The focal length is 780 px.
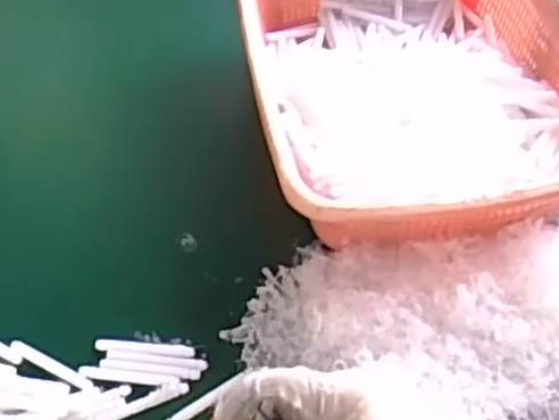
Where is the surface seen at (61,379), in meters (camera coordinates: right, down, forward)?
(-0.125, 0.098, 0.451)

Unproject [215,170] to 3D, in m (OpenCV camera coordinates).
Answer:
(-0.047, -0.029, 0.579)

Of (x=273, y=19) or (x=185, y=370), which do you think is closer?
(x=185, y=370)

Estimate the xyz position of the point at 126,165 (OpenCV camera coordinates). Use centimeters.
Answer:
(-11.4, -3.3, 59.3)

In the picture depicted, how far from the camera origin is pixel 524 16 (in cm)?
58.0

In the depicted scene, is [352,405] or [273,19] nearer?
[352,405]

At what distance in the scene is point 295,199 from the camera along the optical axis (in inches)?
17.62

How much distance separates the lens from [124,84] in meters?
0.68

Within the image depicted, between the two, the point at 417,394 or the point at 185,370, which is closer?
the point at 417,394

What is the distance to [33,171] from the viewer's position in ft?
1.94

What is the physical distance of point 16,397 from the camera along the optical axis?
44.5cm

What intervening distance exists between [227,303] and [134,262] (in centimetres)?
7.6

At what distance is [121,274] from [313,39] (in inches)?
9.51

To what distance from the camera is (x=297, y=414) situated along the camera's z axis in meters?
0.30

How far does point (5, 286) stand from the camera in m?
0.51

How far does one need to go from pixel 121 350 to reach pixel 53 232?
0.418 ft

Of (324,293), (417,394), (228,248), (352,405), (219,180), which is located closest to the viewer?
(352,405)

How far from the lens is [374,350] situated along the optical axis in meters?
0.43

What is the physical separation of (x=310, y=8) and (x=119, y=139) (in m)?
0.18

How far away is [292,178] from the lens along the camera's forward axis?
18.02 inches

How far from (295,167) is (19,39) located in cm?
36.2

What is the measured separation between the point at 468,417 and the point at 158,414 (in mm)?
170

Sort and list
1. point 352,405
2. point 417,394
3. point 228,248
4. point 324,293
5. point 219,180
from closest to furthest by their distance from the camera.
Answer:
point 352,405 → point 417,394 → point 324,293 → point 228,248 → point 219,180
